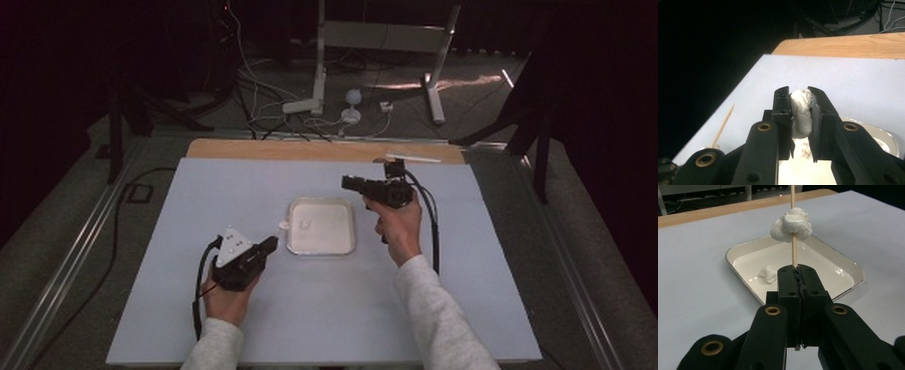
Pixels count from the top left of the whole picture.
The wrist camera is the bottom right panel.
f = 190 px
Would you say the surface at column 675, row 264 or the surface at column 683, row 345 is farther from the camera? The surface at column 675, row 264
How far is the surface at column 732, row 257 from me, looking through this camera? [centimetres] About 26.4 centimeters
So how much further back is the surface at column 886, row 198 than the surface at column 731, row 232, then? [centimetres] About 56.1 centimeters
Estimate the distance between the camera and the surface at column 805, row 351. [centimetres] About 18.1 centimeters
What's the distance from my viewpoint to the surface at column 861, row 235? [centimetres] About 36.5 centimeters
